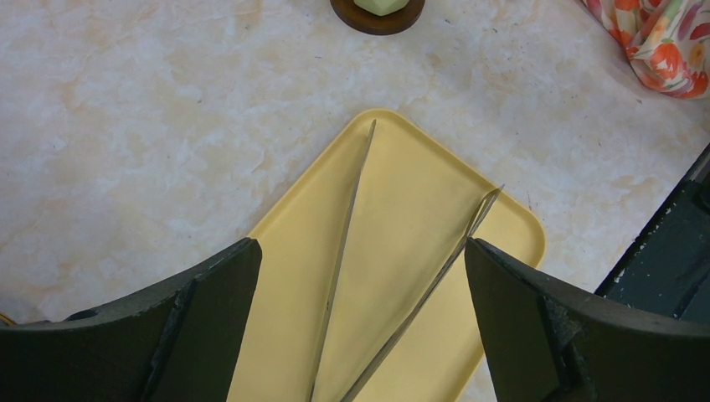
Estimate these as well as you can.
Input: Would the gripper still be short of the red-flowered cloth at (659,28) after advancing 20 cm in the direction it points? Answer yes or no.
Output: Yes
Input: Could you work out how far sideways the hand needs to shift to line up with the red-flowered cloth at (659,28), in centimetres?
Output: Approximately 31 cm right.
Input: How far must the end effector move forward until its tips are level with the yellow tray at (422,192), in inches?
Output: 6 in forward.
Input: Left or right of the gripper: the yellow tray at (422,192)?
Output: My answer: right.
